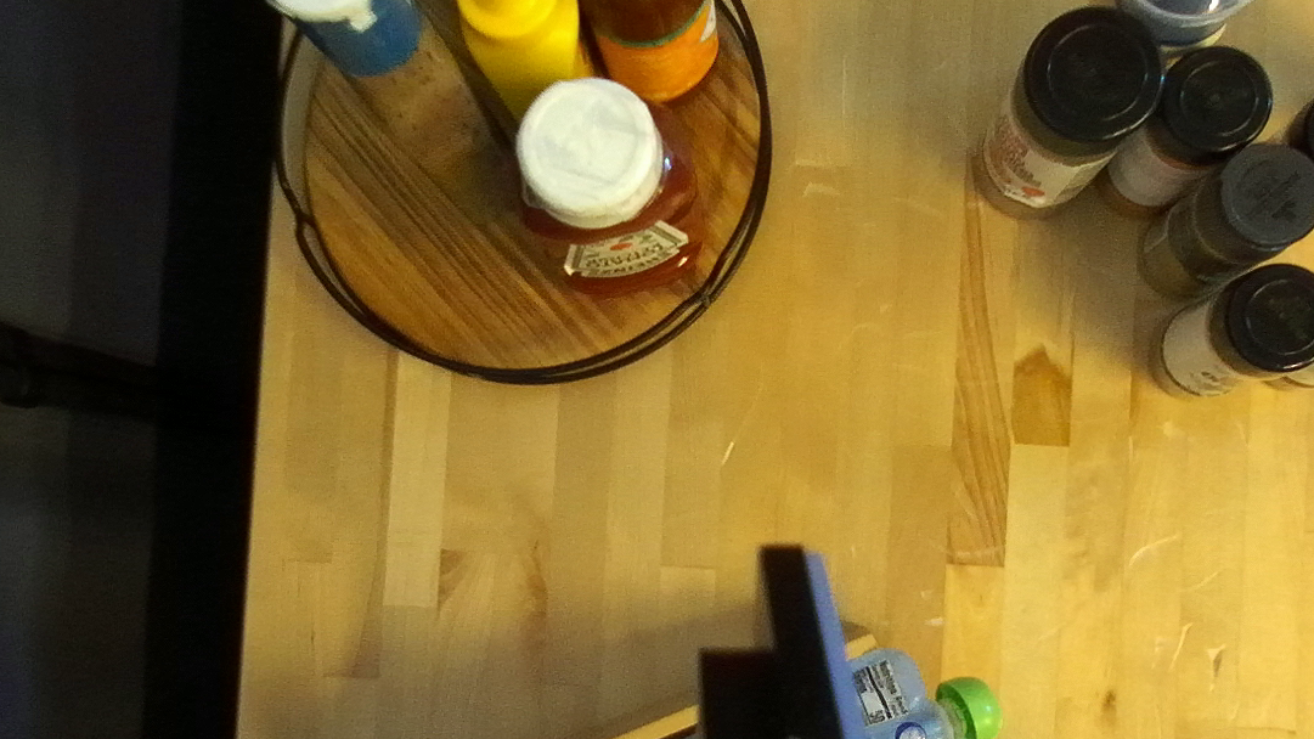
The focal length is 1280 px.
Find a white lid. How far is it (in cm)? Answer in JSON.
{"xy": [588, 129], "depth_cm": 47.2}
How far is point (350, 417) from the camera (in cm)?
65.9
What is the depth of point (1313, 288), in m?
0.513
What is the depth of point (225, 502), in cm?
91.7
